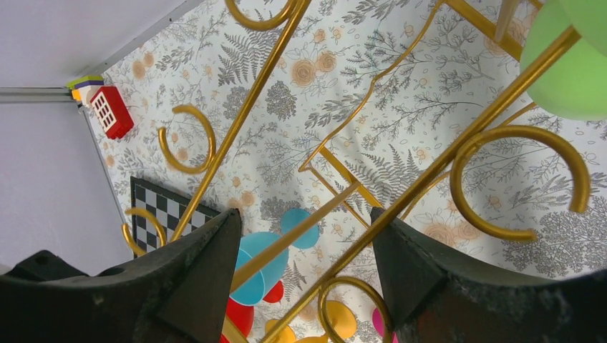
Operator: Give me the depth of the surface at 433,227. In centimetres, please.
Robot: It's roughly 44cm from the lens.
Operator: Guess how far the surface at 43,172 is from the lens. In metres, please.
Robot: About 0.74m from the camera.
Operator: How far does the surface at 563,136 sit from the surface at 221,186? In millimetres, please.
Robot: Roughly 531mm.
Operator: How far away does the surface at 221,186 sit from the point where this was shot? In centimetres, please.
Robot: Estimated at 61cm.
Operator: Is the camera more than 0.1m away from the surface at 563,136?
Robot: yes
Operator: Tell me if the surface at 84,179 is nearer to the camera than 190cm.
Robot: yes
